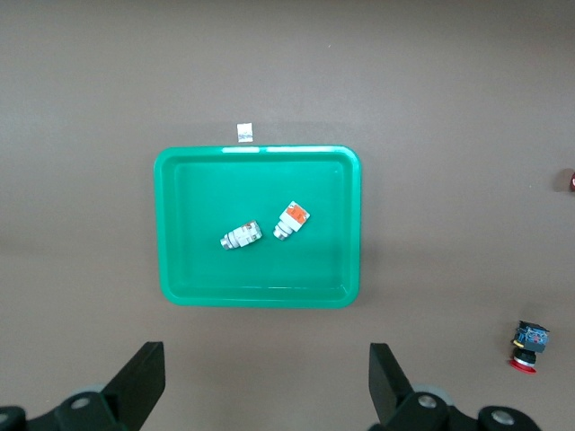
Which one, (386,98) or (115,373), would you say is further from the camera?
(115,373)

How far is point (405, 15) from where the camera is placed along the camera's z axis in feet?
1.749

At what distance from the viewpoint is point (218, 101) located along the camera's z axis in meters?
0.569

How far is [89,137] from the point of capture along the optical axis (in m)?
0.591

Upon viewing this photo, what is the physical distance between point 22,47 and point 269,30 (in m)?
0.414

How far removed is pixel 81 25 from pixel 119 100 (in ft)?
0.433

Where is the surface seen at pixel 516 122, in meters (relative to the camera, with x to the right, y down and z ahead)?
(0.355, -0.153, 0.543)

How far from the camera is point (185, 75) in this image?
567 millimetres

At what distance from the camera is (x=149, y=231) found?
1.989 ft

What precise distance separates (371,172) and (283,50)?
241 millimetres

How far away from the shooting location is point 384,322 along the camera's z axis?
0.600 metres

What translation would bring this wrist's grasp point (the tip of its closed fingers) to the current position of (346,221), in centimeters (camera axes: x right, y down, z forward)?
(10.3, -5.9, 41.3)

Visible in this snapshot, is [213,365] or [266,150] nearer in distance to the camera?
[266,150]

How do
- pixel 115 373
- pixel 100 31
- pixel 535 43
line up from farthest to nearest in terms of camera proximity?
pixel 115 373 > pixel 100 31 > pixel 535 43

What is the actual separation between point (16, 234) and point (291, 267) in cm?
50.0

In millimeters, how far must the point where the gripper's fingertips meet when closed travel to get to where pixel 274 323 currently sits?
465

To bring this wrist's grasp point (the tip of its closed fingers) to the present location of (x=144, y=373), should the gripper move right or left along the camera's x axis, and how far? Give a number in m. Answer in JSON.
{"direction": "left", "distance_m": 0.044}

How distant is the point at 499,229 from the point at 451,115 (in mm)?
202

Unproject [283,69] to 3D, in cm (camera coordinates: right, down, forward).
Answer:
(-1.1, -24.0, 55.6)

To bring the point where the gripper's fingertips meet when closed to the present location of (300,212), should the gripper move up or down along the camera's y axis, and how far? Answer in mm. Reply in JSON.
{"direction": "up", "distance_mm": 74}

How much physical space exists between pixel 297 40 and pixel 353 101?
12.9 centimetres

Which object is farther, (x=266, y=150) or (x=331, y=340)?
(x=331, y=340)

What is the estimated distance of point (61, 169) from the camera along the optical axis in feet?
1.974

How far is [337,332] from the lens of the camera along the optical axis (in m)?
0.608

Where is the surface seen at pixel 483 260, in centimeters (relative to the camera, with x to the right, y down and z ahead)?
(32.1, 6.9, 57.5)

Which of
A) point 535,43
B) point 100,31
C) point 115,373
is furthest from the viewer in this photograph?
point 115,373

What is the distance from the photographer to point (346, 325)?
605mm
